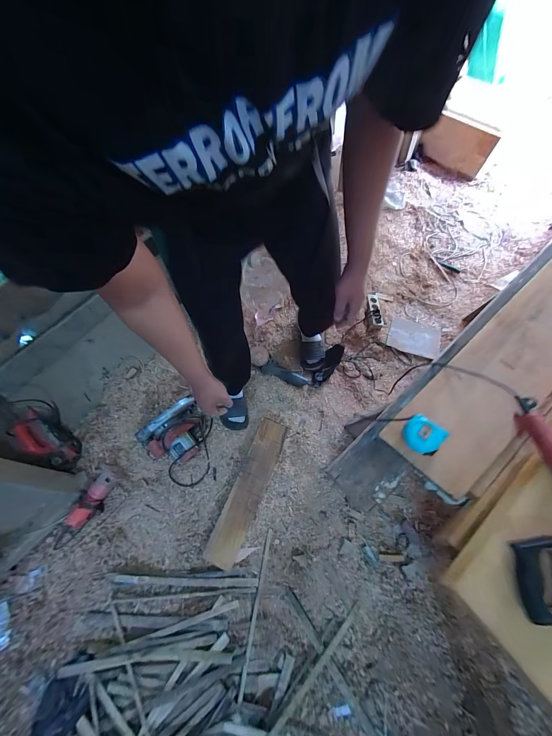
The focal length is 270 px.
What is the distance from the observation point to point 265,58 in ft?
0.66

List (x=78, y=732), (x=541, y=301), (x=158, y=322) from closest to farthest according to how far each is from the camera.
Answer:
(x=158, y=322) → (x=541, y=301) → (x=78, y=732)

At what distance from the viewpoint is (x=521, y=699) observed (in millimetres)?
944

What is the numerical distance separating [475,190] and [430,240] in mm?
584

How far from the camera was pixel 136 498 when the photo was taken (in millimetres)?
1127

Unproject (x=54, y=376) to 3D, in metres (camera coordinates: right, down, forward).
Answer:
(-0.952, 0.038, 1.174)

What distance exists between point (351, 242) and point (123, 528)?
1.29m

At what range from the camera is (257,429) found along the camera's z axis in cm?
117.9

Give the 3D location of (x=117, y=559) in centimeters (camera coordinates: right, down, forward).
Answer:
(-61.0, 73.5, 105.0)

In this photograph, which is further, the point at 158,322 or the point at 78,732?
the point at 78,732

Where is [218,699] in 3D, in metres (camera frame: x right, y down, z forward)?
(-0.187, 1.066, 0.879)

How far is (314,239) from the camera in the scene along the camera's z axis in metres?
0.57

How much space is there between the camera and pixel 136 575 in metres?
1.03

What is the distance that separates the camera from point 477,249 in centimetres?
161.7

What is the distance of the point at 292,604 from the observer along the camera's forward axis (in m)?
1.01

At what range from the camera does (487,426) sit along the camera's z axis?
2.065 ft

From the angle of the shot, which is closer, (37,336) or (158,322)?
(158,322)

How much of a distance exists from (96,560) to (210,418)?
675 mm

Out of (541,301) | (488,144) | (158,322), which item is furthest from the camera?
(488,144)

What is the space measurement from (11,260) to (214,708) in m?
1.33

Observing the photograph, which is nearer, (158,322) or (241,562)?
(158,322)

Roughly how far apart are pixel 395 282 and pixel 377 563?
1353 millimetres

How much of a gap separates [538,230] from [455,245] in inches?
19.59
